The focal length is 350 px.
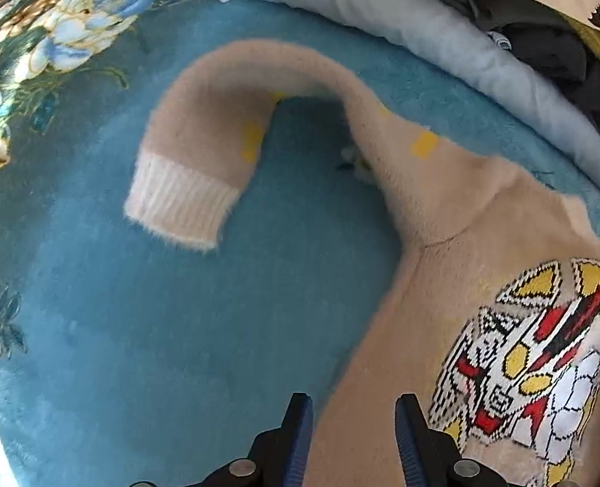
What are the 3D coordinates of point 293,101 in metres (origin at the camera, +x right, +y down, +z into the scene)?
(-0.009, -0.126, 0.287)

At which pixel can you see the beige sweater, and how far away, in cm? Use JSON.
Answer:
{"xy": [461, 276], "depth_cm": 23.0}

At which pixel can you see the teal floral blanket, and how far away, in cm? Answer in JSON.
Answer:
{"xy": [120, 343], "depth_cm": 22.0}

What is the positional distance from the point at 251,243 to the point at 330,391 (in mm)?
119

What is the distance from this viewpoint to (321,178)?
0.881 feet

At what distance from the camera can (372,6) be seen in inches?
11.46

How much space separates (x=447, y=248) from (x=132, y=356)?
0.242 meters

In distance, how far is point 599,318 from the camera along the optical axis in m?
0.195

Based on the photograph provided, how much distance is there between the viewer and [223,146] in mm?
239

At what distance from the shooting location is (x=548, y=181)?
0.971 feet

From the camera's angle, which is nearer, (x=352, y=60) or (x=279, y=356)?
(x=279, y=356)

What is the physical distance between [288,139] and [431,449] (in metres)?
0.249

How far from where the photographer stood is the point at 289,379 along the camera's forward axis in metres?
0.225

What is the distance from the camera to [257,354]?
22.8 cm

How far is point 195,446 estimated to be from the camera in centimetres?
20.5

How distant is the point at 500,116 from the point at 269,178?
25.8cm

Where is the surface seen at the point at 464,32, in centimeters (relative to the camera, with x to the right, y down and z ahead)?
(15.7, -23.1, 28.3)

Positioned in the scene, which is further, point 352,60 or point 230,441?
point 352,60
